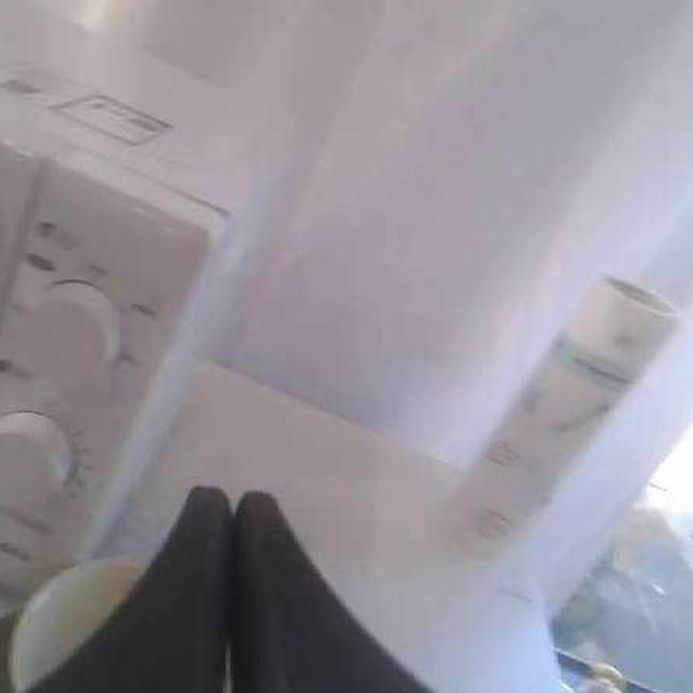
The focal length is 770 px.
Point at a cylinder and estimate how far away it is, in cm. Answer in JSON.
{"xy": [565, 400], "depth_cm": 61.2}
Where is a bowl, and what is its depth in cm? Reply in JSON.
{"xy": [71, 620], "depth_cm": 42.6}
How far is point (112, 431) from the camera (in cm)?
38.9
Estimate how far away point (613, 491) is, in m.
0.84
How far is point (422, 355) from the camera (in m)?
0.83
